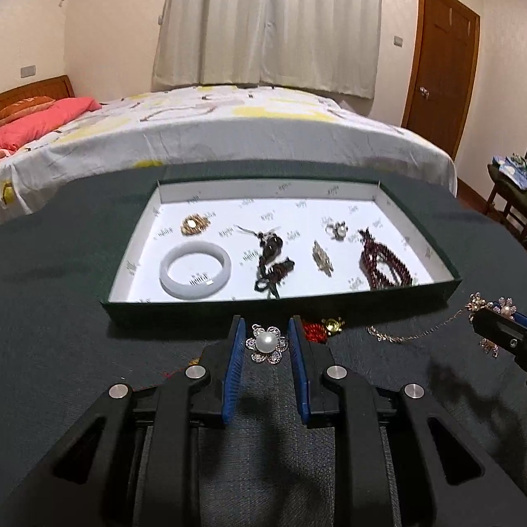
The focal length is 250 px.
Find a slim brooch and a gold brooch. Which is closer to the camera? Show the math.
Slim brooch: pixel (322, 256), depth ≈ 25.4 cm
Gold brooch: pixel (193, 225), depth ≈ 28.0 cm
Compare the depths: 25.4 < 28.0
Answer: slim brooch
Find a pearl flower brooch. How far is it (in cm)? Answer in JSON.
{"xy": [267, 344], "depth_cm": 11.7}
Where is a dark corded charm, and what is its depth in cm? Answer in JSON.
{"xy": [268, 256], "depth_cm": 24.7}
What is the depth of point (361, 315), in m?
0.207
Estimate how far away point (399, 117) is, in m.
1.736
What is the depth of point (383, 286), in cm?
22.9
